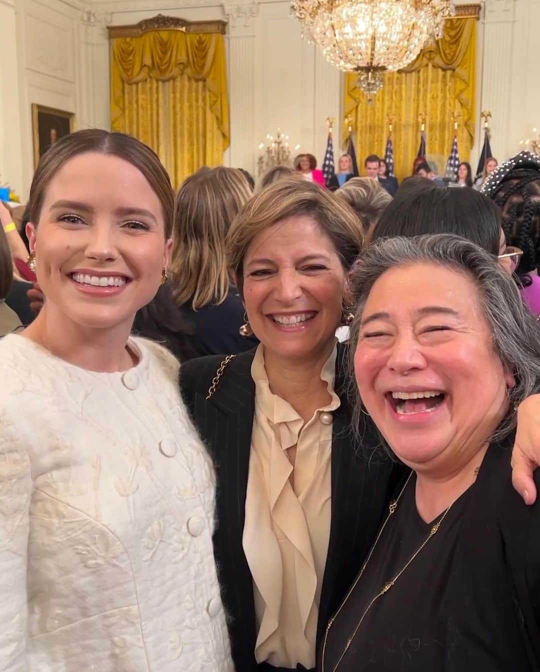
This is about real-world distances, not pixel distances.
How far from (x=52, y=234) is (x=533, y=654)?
3.71 ft

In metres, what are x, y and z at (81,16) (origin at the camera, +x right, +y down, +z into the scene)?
(-3.29, -5.57, 12.00)

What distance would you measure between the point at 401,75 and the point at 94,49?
541 cm

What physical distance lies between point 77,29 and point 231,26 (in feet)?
8.83

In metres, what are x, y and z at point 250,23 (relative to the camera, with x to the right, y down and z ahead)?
(-0.33, -5.27, 11.63)

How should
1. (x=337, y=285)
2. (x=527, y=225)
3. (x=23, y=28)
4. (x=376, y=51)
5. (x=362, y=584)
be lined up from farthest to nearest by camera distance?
(x=23, y=28)
(x=376, y=51)
(x=527, y=225)
(x=337, y=285)
(x=362, y=584)

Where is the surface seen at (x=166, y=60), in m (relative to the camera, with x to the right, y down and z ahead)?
(-1.80, -4.79, 11.97)

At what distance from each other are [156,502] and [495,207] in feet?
3.85

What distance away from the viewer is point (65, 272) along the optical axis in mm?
1391

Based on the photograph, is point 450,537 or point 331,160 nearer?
point 450,537

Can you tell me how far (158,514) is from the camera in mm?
1382

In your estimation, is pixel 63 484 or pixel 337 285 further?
pixel 337 285

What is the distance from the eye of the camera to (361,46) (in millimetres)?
7965

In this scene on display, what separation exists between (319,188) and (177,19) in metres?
11.1

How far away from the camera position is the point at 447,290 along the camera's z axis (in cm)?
135

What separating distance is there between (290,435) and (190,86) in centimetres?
1137

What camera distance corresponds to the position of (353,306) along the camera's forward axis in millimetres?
1669

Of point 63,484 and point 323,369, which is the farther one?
point 323,369

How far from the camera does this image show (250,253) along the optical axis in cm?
184

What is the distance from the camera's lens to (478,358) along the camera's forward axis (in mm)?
1302

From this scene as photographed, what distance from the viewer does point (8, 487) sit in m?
1.15

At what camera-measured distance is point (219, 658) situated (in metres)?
1.55

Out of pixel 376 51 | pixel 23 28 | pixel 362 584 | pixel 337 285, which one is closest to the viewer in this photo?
pixel 362 584
